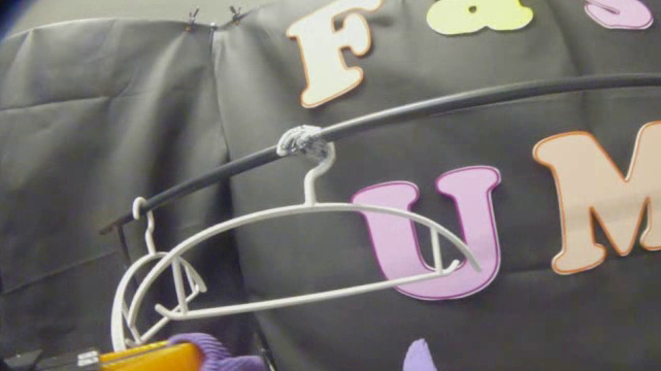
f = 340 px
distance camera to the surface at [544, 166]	51.3 cm.
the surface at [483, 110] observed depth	58.0 cm.
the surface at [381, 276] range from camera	64.2 cm.
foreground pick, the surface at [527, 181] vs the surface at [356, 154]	The surface at [527, 181].
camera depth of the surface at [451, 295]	58.5 cm.
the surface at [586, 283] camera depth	46.1 cm.
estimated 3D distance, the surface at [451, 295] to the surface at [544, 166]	34.2 cm.
